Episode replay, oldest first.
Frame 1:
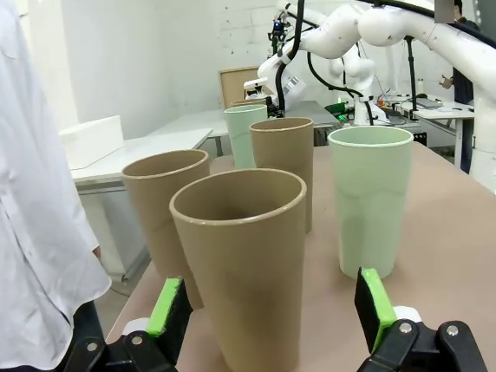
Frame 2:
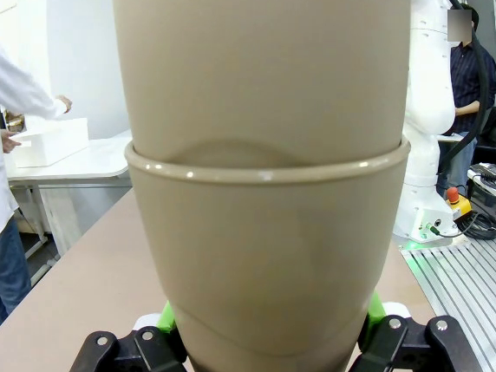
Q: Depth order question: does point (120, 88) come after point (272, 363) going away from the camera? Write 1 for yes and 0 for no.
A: 1
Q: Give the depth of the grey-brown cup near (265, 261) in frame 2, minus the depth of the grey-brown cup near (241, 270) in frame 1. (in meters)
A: -0.106 metres
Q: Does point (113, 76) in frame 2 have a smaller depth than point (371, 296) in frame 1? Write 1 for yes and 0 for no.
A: 0
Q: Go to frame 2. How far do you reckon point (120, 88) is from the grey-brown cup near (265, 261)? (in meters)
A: 2.851 metres
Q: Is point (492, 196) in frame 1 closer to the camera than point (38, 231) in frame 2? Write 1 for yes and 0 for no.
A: 1
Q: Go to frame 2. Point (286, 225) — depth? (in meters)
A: 0.062 metres
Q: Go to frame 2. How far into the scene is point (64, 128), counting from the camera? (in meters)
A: 1.234 metres
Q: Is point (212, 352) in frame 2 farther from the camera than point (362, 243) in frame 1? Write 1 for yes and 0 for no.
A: 0
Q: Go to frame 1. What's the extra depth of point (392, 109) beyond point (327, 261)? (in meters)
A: 1.828 metres
